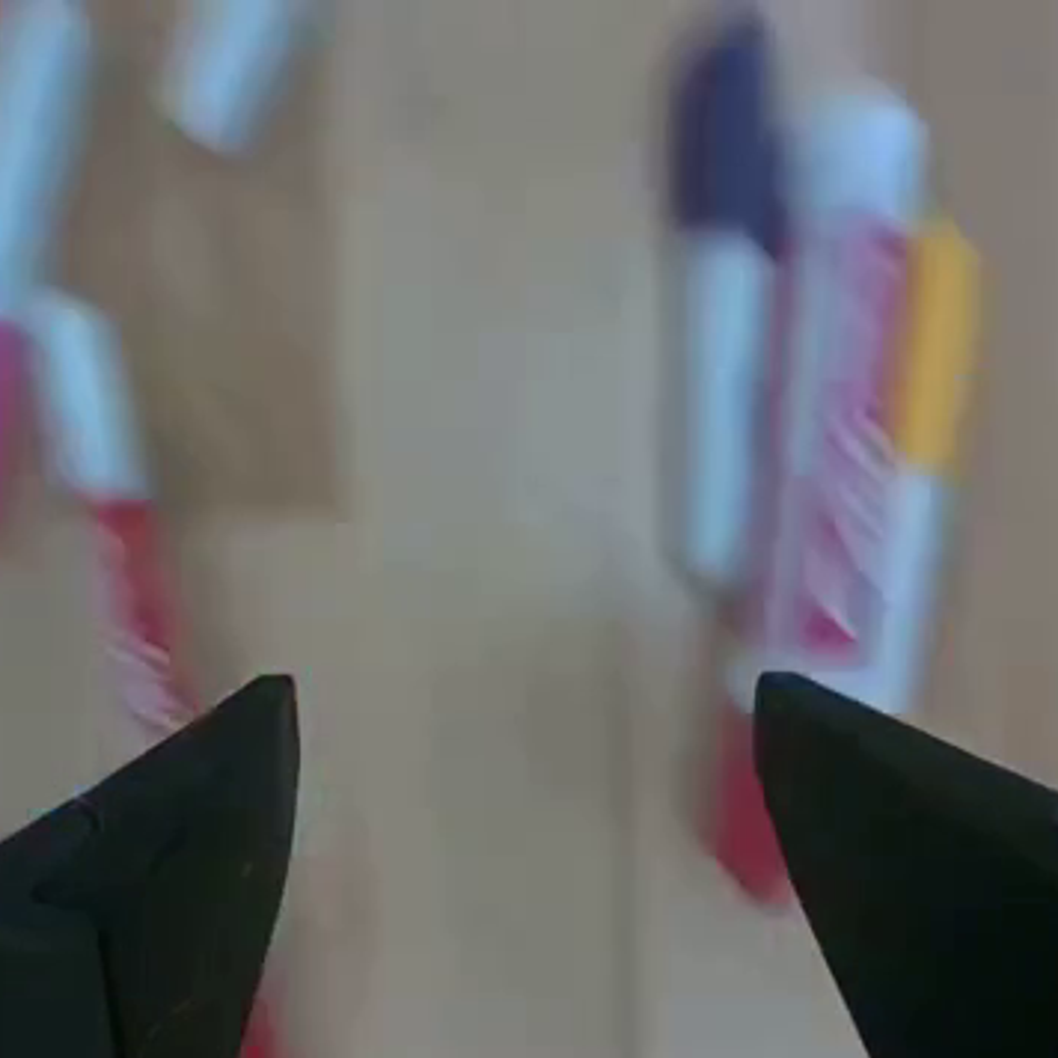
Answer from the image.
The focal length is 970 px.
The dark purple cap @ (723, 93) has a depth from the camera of 6 inches.
